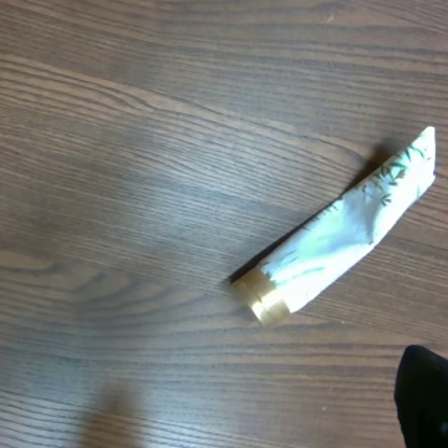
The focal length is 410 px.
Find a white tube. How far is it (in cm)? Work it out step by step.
Location: (346, 229)
Edge pixels: (252, 308), (435, 158)
Apparent size = √((435 - 252)² + (308 - 158)²) = 237 px
Actual size ≈ 19.5 cm
Depth = focal length · actual size / apparent size = 410 · 19.5 / 237 = 33.7 cm
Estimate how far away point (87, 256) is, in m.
0.346
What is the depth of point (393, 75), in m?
0.364
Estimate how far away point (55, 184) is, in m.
0.341
